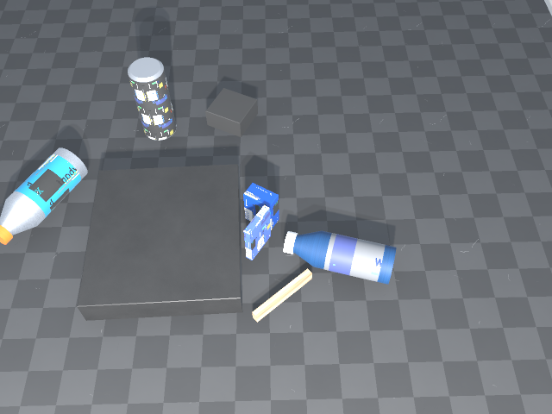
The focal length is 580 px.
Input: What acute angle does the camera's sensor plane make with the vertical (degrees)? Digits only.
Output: 55
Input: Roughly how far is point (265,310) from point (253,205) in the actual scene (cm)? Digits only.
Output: 15
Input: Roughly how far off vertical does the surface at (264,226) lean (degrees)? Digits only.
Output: 0
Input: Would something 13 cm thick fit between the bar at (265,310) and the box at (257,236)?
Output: No
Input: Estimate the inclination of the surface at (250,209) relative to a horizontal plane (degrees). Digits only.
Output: 90
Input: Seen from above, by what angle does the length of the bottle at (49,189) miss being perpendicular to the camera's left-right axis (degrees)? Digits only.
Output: 30
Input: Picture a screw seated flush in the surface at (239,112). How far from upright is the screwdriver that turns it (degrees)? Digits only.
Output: 0
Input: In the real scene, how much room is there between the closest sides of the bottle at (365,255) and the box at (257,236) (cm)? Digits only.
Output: 3
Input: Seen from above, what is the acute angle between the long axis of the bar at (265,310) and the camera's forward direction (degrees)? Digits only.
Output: 50
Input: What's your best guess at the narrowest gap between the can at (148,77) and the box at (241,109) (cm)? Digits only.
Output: 5
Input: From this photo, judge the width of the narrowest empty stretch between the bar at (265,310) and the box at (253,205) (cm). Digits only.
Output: 9
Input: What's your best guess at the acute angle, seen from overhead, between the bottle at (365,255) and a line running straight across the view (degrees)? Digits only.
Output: 15
